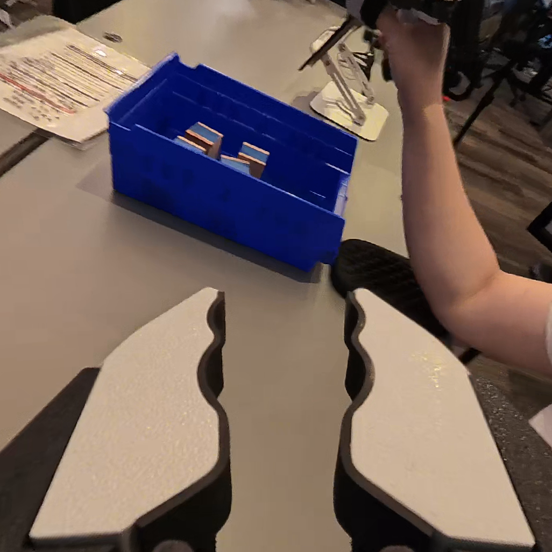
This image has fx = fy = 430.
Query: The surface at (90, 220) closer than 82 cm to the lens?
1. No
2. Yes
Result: 2. Yes
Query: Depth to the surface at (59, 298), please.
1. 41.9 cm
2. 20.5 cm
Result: 1. 41.9 cm
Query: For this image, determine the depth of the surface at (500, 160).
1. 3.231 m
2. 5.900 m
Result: 1. 3.231 m
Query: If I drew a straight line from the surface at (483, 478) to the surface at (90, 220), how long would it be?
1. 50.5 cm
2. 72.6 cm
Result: 1. 50.5 cm
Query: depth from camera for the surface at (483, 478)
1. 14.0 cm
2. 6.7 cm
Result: 2. 6.7 cm
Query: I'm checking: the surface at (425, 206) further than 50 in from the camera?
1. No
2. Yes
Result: 1. No
